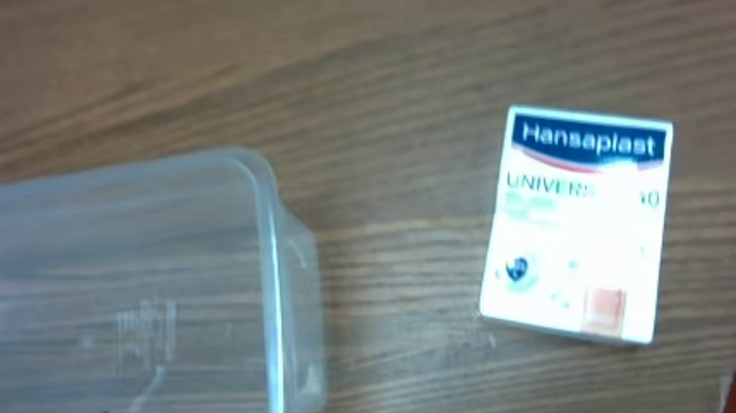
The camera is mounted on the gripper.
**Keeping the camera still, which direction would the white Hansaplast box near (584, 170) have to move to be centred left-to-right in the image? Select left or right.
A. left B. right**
A

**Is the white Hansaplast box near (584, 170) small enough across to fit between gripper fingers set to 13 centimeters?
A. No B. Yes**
B

